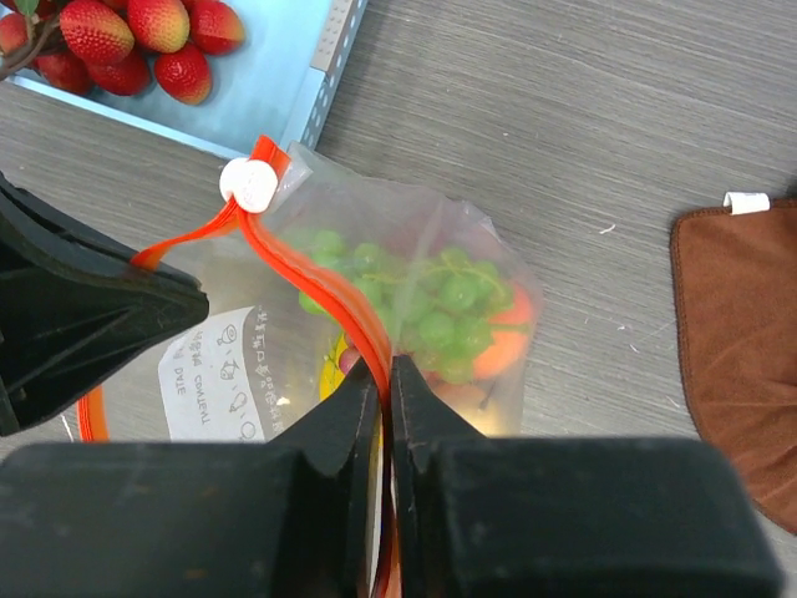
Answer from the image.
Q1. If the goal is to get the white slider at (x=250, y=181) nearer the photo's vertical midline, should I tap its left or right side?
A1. left

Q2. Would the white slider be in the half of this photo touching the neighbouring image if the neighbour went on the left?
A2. yes

